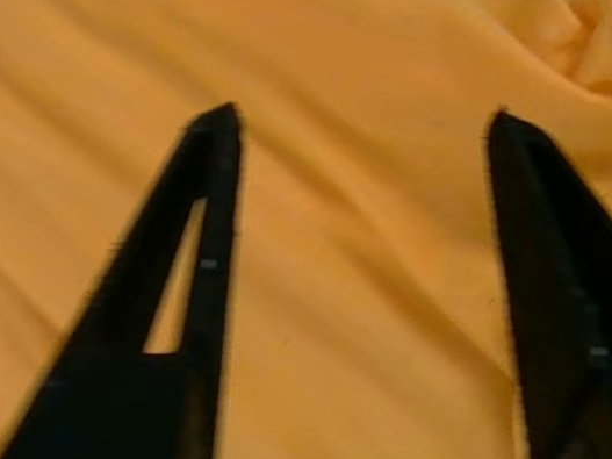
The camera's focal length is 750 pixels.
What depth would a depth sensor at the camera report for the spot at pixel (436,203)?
0.205 meters
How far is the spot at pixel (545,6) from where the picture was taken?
0.185 meters
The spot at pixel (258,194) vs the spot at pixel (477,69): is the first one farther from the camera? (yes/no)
yes
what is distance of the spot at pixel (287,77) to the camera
0.206 meters
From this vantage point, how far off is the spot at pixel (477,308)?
0.214 meters
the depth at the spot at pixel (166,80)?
0.214 meters
